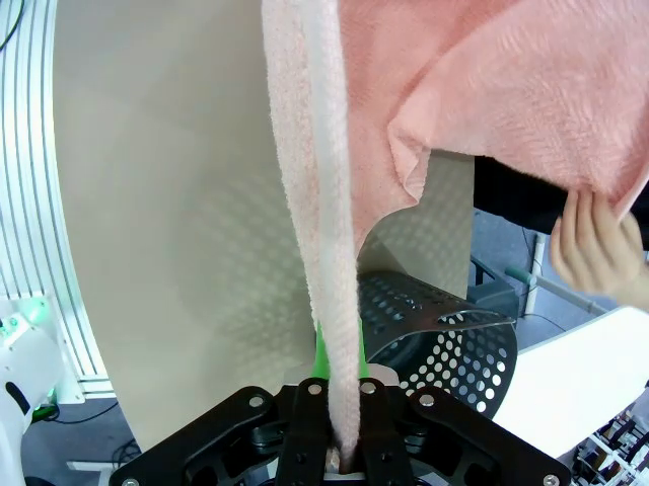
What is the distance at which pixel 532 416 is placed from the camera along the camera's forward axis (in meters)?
0.811

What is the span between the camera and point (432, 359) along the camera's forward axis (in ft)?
1.814

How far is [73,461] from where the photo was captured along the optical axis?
146.0 centimetres

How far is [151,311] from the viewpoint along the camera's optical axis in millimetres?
461

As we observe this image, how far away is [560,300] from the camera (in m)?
1.965

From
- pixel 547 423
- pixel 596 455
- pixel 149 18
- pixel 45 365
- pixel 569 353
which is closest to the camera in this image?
pixel 149 18

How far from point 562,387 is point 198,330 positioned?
3.075 feet

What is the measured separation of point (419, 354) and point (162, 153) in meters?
0.490

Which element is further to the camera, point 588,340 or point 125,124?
point 588,340

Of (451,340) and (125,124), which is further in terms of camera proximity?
(451,340)

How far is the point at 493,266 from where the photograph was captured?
176.3cm

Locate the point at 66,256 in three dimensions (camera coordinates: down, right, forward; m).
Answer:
(0.013, -0.454, 0.530)

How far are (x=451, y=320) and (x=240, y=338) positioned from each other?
305mm

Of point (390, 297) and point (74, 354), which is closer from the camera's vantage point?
point (390, 297)

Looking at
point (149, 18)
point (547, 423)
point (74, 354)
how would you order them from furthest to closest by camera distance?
point (547, 423), point (74, 354), point (149, 18)

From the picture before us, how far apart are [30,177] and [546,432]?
1421 mm

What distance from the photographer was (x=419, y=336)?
587 millimetres

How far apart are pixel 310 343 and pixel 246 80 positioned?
1.253 feet

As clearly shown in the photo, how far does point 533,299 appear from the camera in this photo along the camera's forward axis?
1862 millimetres

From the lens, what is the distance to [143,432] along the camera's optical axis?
509mm

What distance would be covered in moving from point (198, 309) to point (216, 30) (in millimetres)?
369

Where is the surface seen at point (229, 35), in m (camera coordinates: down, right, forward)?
(-0.266, -0.119, 0.391)

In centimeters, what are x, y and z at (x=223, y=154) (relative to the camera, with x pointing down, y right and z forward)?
(-11.8, -12.7, 43.3)
